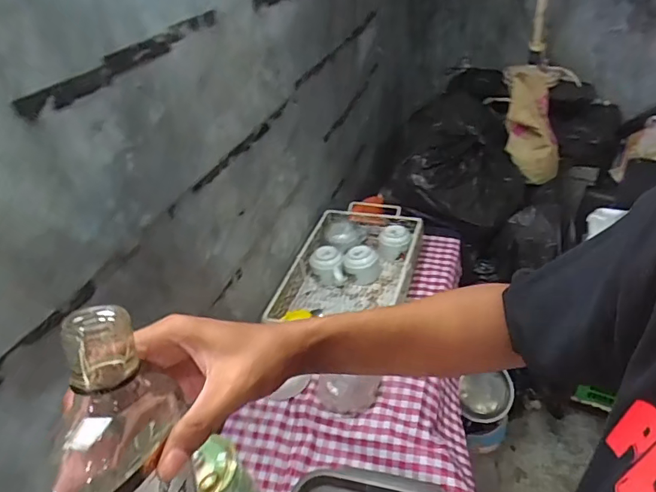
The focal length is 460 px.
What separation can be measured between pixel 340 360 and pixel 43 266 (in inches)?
13.13

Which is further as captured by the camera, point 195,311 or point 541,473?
point 541,473

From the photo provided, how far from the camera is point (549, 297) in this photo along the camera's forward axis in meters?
0.35

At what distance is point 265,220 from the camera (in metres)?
0.94

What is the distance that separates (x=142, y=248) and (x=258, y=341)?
1.235 feet

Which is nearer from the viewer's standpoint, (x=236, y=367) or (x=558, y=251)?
(x=236, y=367)

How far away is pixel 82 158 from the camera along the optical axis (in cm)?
51.8

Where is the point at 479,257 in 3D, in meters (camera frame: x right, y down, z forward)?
(0.422, 0.031, 1.249)

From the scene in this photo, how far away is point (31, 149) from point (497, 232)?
108.9cm

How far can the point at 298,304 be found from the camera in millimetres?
1083

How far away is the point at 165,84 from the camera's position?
0.62 metres

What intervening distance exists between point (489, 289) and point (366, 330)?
0.457 feet

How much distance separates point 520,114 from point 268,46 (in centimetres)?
81.7

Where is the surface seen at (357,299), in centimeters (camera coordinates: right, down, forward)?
(6.9, 12.3, 104.6)

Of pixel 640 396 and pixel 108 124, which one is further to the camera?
pixel 108 124

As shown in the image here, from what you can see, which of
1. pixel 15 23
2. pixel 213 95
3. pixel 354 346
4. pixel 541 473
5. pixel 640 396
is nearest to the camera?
pixel 640 396

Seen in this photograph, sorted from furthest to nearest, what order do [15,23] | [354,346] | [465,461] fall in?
[465,461], [15,23], [354,346]

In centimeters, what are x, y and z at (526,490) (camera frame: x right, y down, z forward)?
(62.8, 77.3, 140.6)

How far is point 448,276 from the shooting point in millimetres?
1099

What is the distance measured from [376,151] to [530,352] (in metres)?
1.08

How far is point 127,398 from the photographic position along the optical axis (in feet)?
0.78

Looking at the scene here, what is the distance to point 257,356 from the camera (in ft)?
0.97

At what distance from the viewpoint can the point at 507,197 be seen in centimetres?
130.6
